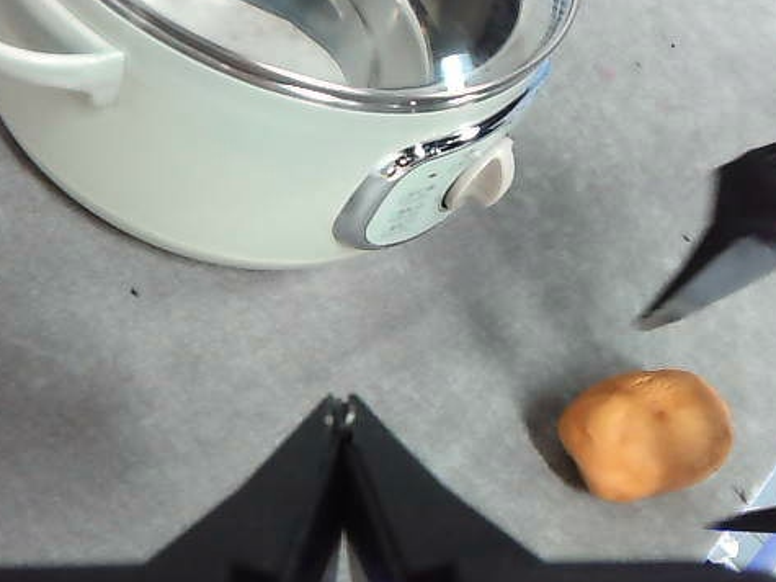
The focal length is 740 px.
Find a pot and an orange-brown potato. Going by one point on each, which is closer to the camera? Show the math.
Pot: at (272, 72), depth: about 23.5 cm
Orange-brown potato: at (646, 434), depth: about 34.5 cm
Depths: 23.5 < 34.5
Closer: pot
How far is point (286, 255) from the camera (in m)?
0.323
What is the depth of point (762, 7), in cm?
66.5
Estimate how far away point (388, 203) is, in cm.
29.5
